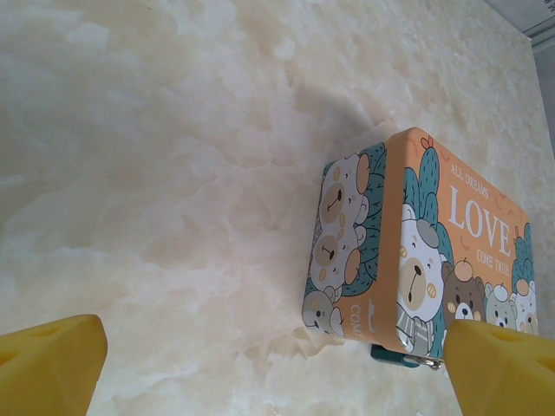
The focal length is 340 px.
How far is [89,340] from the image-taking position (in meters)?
0.087

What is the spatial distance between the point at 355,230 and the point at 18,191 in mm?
172

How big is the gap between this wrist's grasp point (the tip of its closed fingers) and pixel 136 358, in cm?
10.1

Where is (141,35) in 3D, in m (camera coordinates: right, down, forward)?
(-0.073, -0.098, 0.190)

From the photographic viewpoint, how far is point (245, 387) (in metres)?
0.191

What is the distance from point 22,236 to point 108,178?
0.044 metres

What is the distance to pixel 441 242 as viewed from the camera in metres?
0.198

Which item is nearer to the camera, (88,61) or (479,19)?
(88,61)

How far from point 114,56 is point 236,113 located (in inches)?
2.94

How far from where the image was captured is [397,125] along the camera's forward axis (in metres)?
0.323

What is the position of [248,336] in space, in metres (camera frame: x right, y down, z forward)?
(-0.013, 0.073, 0.197)

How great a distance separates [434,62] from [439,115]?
6.7 cm

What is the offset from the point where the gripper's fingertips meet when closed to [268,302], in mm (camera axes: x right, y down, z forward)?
(-3, 21, 115)

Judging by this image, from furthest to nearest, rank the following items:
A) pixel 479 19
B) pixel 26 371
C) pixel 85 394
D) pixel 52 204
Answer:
pixel 479 19 → pixel 52 204 → pixel 85 394 → pixel 26 371

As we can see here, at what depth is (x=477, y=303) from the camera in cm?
21.0

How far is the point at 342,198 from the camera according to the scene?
8.91 inches

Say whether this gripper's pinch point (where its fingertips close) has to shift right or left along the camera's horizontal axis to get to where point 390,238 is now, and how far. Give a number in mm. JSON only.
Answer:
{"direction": "right", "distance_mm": 63}

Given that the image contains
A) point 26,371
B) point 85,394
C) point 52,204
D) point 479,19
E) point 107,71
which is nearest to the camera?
point 26,371

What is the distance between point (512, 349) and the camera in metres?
0.072

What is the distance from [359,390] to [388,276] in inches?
4.46

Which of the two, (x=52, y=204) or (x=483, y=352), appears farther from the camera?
(x=52, y=204)

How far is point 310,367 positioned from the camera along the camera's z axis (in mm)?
219

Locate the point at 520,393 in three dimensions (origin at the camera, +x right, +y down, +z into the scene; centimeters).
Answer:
(4.9, 3.6, 6.7)

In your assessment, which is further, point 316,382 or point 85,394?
point 316,382

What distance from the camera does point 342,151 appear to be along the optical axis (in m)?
0.271

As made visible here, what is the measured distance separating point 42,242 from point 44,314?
0.101ft

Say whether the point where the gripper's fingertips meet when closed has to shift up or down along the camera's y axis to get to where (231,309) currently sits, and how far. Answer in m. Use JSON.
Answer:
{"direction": "down", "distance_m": 0.022}
